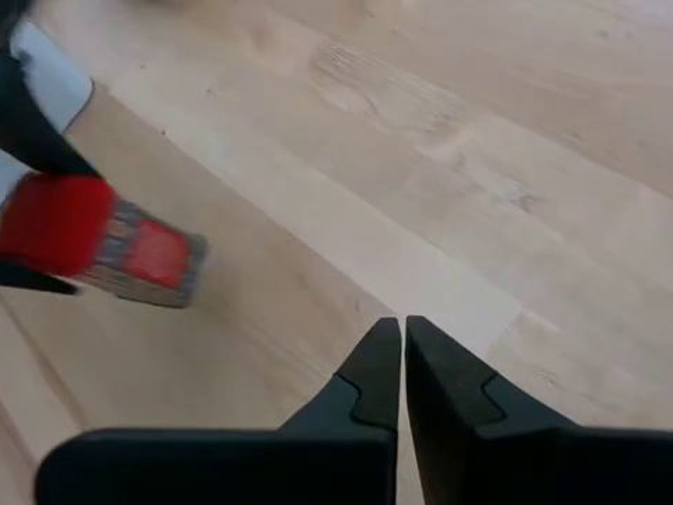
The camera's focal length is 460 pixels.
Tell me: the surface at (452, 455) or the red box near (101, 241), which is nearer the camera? surface at (452, 455)
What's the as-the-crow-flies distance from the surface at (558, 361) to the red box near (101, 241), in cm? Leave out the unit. 23.1
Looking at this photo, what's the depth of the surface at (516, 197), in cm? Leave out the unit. 26.6
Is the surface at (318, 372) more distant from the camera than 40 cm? no
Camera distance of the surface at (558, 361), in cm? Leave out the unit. 23.1
